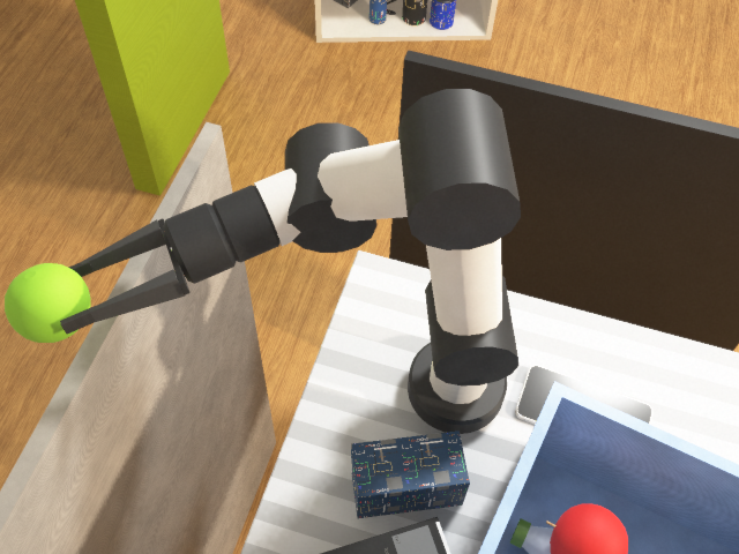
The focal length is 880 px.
Pixel (586, 531) and the box at (409, 474) sit about 0.198 metres from each other.
Pixel (672, 461) and pixel (404, 384) sit about 0.340 metres from each other.
Pixel (196, 277) and pixel (540, 465) sit about 0.474 metres from each other.
Pixel (252, 72) and pixel (619, 529) sit about 2.016 metres from each other.
The range from the camera to the box at (409, 474) is 0.970 metres.
Checking pixel (619, 529) against pixel (540, 465), the one with less depth is pixel (619, 529).
